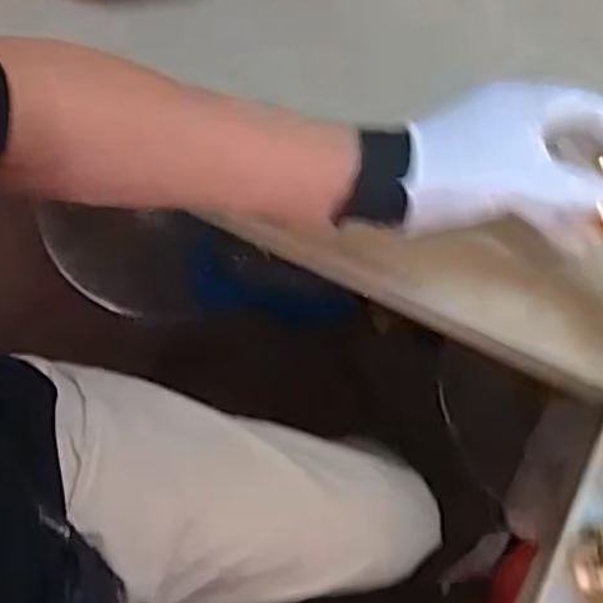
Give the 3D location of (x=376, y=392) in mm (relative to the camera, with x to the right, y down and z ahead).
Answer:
(109, 133, 1210)

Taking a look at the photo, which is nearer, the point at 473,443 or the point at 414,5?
the point at 414,5

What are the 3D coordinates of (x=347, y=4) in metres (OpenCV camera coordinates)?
(0.035, -0.229, 0.597)

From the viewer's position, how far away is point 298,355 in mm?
1213

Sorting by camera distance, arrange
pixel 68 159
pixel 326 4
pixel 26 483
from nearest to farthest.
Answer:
1. pixel 68 159
2. pixel 26 483
3. pixel 326 4

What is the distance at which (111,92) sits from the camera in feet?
1.37

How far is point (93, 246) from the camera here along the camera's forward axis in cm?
115.4

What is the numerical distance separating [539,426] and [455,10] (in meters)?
0.74

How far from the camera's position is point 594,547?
0.47 metres

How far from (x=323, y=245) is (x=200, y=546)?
0.837 ft

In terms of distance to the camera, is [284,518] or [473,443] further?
[473,443]

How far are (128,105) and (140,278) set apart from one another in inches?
30.95

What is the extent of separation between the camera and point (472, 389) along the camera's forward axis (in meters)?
1.21

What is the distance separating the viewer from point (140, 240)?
45.83 inches

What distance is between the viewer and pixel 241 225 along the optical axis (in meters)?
0.52

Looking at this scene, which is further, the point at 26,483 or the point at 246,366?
the point at 246,366

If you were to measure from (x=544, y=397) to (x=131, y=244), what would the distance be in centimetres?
64.1

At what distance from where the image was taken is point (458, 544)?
3.876 feet

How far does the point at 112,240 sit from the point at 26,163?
739mm

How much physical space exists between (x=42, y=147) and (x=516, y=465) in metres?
0.94

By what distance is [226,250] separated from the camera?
1185 mm

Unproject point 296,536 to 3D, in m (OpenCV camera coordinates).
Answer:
(-0.006, 0.181, 0.628)

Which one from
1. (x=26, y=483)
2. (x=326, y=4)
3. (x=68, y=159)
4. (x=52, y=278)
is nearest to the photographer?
(x=68, y=159)
